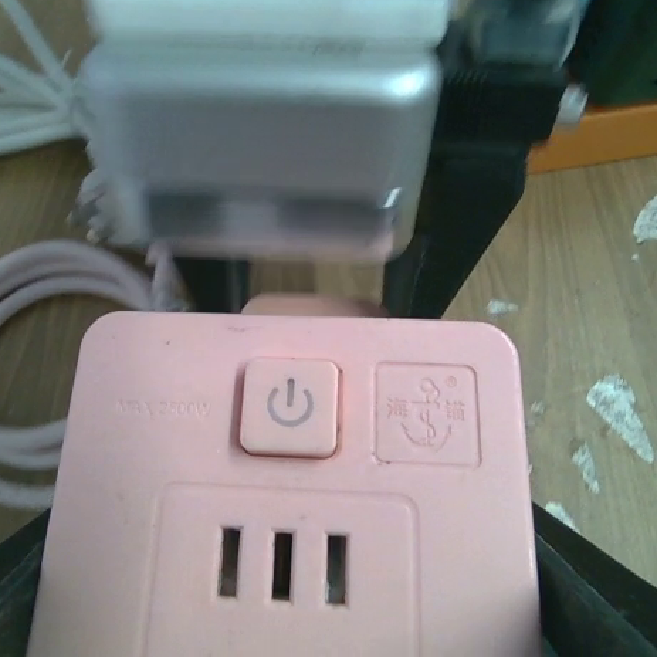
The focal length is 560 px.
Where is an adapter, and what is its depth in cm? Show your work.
Location: (302, 486)
Edge pixels: (57, 484), (528, 484)
Size in pixels = 528 - 57 = 471 px
Actual size: about 5.6 cm
Depth = focal length * actual size / size in pixels = 560 * 5.6 / 471 = 6.7 cm
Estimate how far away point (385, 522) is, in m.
0.064
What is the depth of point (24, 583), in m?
0.066
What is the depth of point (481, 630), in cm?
6.1
